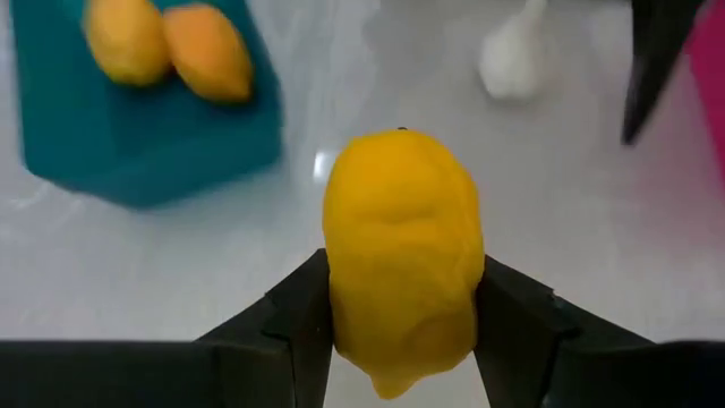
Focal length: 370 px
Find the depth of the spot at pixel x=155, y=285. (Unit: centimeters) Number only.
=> 22.1
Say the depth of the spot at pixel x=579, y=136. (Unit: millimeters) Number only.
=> 272
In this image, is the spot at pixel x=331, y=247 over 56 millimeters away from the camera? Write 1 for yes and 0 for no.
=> 1
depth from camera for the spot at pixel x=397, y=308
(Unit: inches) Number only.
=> 3.4
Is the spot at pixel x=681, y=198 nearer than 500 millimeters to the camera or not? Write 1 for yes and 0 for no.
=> 1
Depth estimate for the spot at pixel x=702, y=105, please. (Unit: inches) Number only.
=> 11.2
